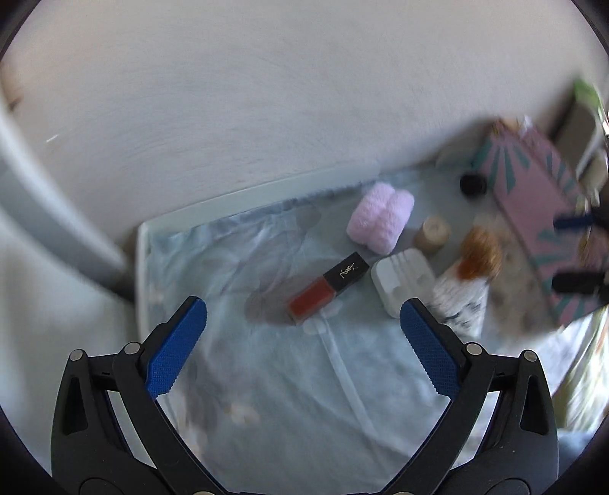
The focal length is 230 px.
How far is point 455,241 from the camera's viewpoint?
0.218 m

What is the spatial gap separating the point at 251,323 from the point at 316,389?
75 mm

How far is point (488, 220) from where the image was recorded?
0.228m

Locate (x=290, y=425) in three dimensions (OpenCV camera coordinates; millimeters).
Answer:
(-11, 142, 138)

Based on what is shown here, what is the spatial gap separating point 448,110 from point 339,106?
0.449 feet

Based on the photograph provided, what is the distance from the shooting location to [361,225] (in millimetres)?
195

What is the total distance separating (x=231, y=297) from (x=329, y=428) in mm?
136

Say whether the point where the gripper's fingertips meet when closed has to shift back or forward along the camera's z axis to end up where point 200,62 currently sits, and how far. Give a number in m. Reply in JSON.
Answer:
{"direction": "back", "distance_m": 0.026}

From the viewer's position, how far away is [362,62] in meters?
0.133

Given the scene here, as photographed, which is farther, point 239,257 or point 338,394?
point 239,257

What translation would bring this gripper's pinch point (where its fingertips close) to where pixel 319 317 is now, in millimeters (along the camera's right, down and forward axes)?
(12, 28, 53)

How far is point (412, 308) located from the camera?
9.1cm

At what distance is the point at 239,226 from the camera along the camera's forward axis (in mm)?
221

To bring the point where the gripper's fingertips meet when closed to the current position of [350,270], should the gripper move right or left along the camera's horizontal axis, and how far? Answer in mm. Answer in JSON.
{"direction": "right", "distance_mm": 37}

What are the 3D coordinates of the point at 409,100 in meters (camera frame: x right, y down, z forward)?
(0.098, -0.131, 0.173)

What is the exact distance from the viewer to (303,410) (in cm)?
14.5

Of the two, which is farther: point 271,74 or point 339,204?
point 339,204

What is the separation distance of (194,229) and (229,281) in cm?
6.7

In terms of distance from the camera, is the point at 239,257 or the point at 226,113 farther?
the point at 239,257

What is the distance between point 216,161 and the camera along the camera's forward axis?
17.8cm

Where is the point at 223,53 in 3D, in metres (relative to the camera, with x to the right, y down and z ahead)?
(-0.051, -0.118, 0.105)

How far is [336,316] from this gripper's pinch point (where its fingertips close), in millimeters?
66

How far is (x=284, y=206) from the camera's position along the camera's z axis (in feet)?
0.758

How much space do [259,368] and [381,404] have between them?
4.05 inches

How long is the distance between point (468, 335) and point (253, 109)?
24.9 cm
